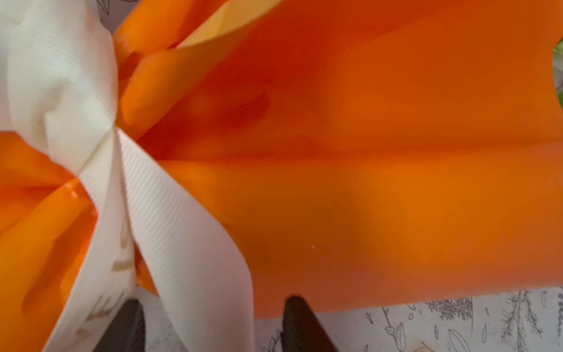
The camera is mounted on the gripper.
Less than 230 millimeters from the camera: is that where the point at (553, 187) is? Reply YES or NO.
YES.
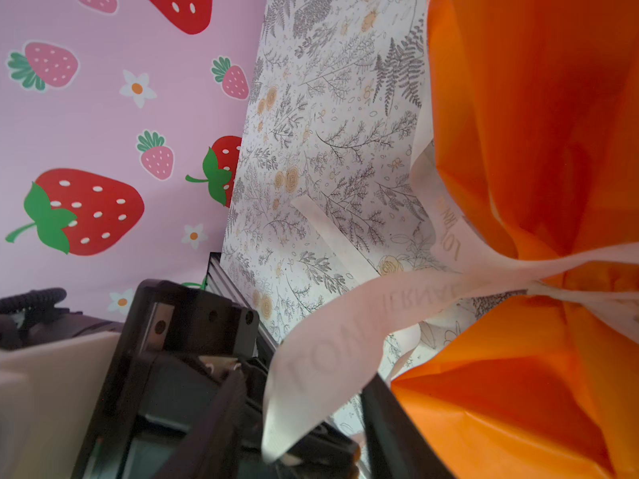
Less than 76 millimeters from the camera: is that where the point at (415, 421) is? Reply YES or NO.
NO.
